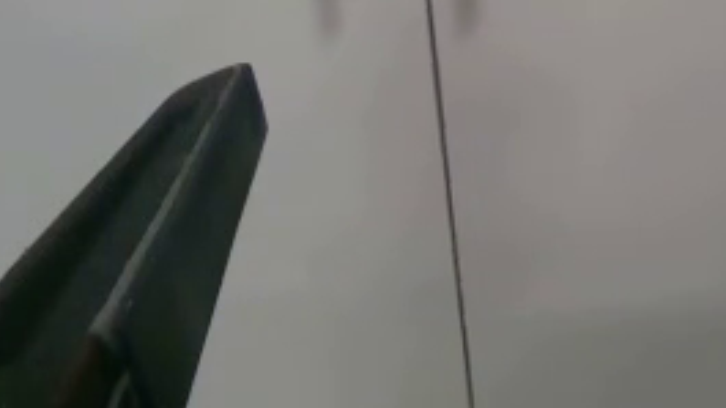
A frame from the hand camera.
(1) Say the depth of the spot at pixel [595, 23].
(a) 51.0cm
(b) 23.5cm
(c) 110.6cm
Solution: a
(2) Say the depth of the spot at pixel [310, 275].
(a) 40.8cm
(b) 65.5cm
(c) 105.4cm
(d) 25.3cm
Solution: b
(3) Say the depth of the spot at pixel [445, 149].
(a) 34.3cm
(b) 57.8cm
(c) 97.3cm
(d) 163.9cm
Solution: b
